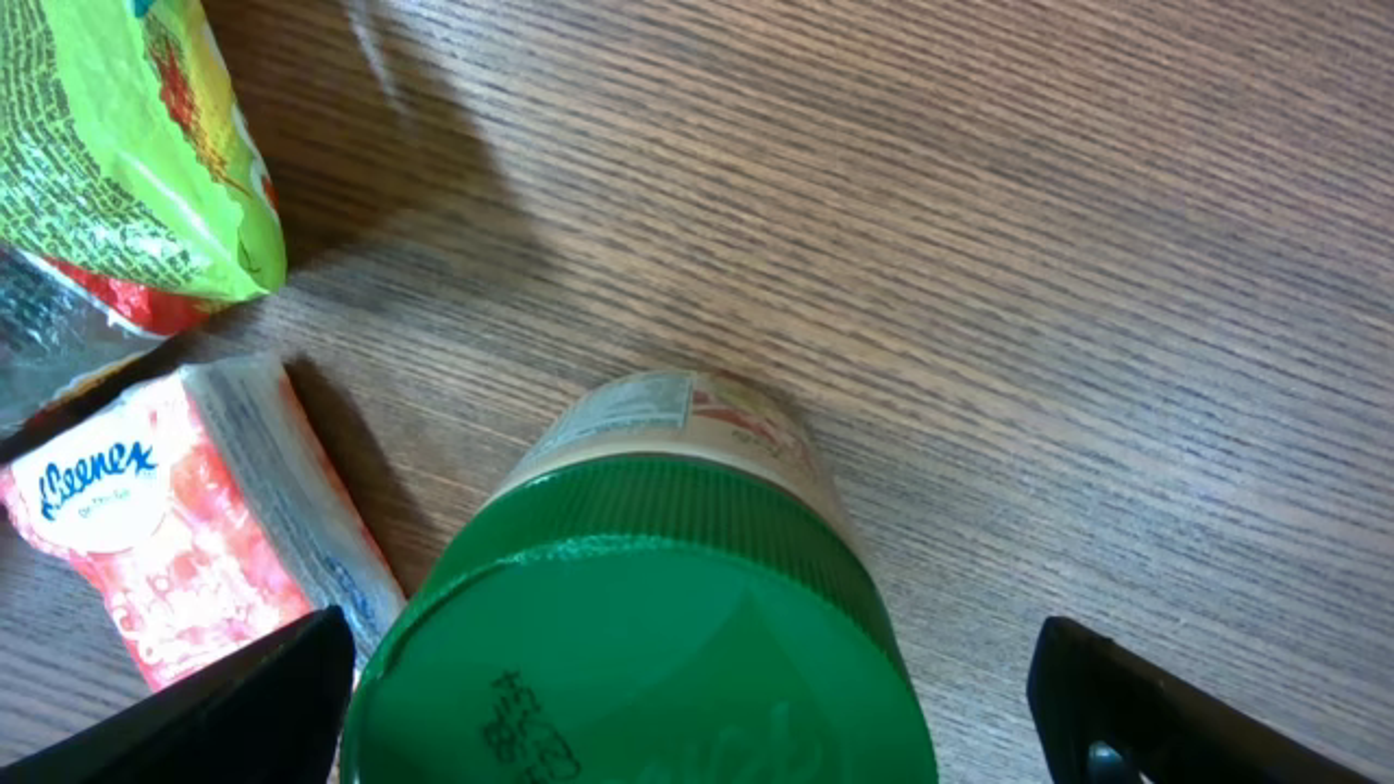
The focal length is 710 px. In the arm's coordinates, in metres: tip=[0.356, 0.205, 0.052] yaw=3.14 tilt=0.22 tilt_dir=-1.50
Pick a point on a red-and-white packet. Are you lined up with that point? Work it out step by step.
Red-and-white packet: at (181, 497)
Spot straight below the gripper: (688, 648)
Gap right in the picture: about -0.094 m
Gap up in the picture: about 0.007 m
Picture right, in the arm's axes = (cos(yaw), sin(yaw)) = (cos(3.14), sin(3.14)) = (-1.000, 0.002)
Picture up, in the arm's axes = (-sin(yaw), cos(yaw)) = (-0.002, -1.000)
Move = gap right * picture right + gap up * picture up = -0.094 * (-1.000, 0.002) + 0.007 * (-0.002, -1.000) = (0.094, -0.007) m
Goal = tip + move = (0.356, 0.205) + (0.094, -0.007) = (0.450, 0.198) m
Distance to move = sqrt(0.094^2 + (-0.007)^2) = 0.094 m
Lined up (within 0.02 m)? 0.094 >= 0.02, so no
